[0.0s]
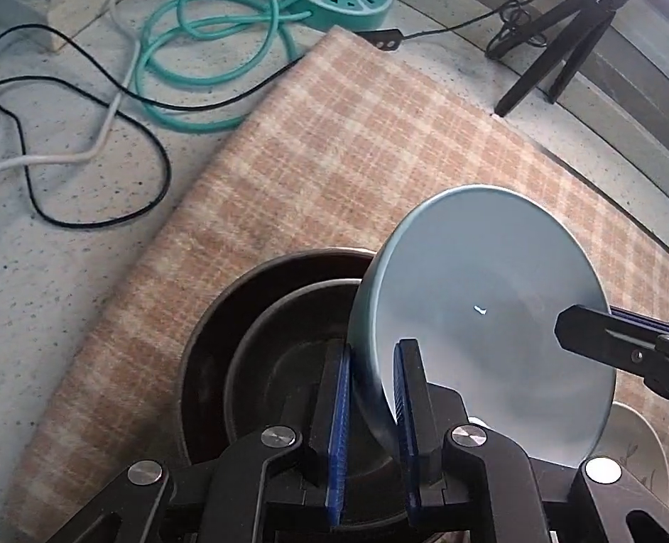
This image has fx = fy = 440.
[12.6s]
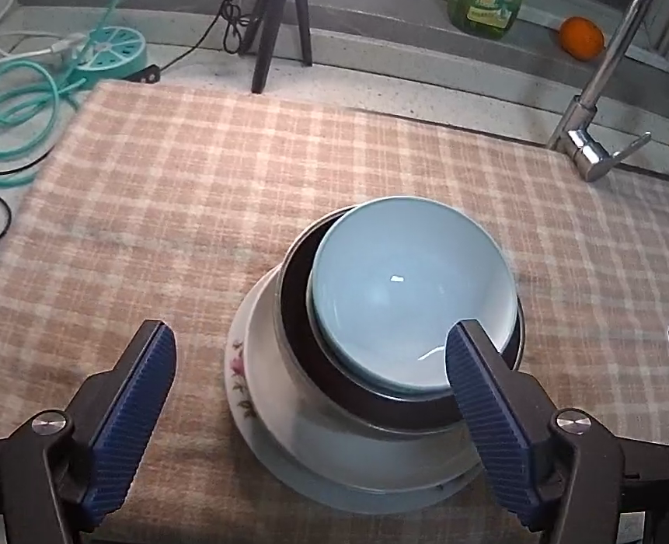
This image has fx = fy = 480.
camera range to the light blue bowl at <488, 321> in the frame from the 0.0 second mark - 16.3 cm
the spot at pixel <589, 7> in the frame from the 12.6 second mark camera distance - 66.3 cm
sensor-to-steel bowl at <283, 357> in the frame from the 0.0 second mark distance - 19.3 cm
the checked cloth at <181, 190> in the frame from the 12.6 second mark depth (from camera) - 40.2 cm
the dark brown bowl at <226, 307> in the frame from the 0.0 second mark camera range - 17.6 cm
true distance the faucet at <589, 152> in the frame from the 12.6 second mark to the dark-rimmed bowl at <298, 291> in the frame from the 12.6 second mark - 43.8 cm
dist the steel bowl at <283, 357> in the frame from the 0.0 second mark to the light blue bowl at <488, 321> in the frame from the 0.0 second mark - 9.0 cm
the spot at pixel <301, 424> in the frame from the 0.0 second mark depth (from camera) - 8.8 cm
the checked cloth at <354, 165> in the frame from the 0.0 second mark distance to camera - 29.7 cm
